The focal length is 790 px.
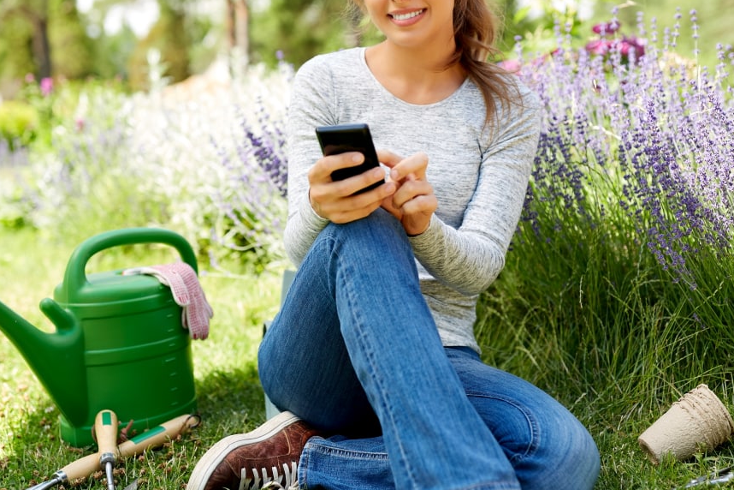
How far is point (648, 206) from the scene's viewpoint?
6.64 ft

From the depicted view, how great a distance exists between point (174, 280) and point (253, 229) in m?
1.73

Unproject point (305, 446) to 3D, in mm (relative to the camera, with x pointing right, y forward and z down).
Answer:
(-134, 1755, 437)

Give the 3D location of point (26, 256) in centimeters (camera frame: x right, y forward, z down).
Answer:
(-196, 453, 7)

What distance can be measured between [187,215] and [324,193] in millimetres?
2531

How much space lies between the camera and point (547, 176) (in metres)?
2.33

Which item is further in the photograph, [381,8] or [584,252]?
[584,252]

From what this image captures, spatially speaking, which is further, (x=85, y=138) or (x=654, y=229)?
(x=85, y=138)

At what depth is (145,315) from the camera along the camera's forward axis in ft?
6.64

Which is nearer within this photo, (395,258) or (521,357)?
(395,258)

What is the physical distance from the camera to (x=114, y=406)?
6.68 ft

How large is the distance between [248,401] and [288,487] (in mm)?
649

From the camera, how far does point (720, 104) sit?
75.8 inches

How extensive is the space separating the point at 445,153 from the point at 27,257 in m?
3.41

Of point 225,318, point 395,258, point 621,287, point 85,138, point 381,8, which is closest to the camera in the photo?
point 395,258

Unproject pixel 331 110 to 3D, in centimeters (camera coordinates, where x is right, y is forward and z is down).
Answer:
(-8, 187, -32)

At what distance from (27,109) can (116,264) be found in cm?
1143

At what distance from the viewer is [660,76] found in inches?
84.6

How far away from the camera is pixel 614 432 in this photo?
1.97 meters

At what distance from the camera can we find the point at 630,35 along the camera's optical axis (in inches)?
118

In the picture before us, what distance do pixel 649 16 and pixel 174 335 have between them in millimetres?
1695

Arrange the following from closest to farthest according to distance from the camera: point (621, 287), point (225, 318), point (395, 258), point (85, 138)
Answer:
point (395, 258) → point (621, 287) → point (225, 318) → point (85, 138)

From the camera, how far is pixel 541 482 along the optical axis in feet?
4.88
